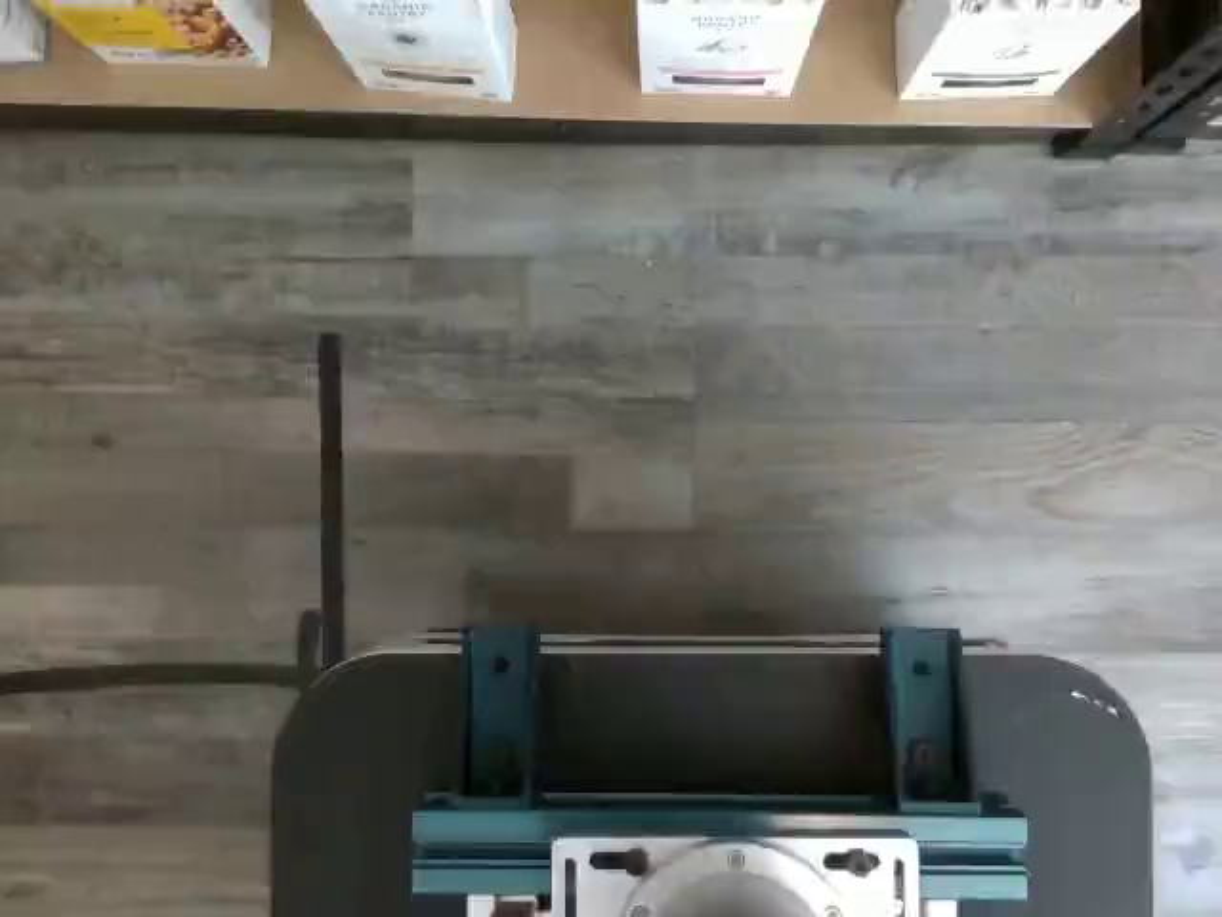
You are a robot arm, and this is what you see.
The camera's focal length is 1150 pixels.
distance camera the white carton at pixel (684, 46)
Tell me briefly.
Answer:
Estimated at 31.9 in.
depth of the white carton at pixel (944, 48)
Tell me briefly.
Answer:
Somewhere near 31.5 in.
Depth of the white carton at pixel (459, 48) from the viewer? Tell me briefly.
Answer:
It's roughly 32.3 in from the lens.
